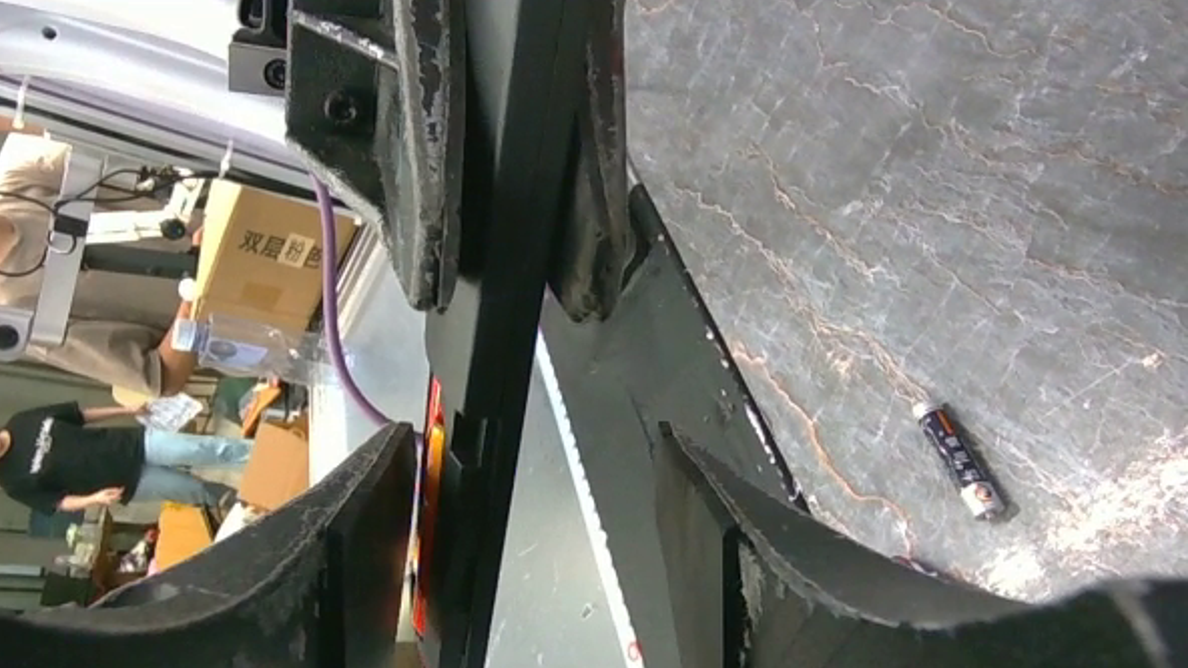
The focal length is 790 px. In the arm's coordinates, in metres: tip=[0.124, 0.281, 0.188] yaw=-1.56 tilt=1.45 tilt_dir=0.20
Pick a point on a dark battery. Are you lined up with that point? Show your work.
Dark battery: at (976, 490)
Where the gripper would land if lowered vertically: (1028, 535)
Error right in the image ≈ -0.008 m
Error up in the image ≈ 0.014 m
Image right, in the arm's axes = (cos(yaw), sin(yaw)) = (cos(-1.56), sin(-1.56)) = (0.011, -1.000)
Image up, in the arm's axes = (-sin(yaw), cos(yaw)) = (1.000, 0.011)
Move = error right · image right + error up · image up = -0.008 · (0.011, -1.000) + 0.014 · (1.000, 0.011) = (0.014, 0.008) m
Target = tip + move = (0.124, 0.281) + (0.014, 0.008) = (0.138, 0.289) m
Distance to move = √(0.014² + 0.008²) = 0.016 m
Lined up (within 0.02 m)? 0.016 < 0.02, so yes
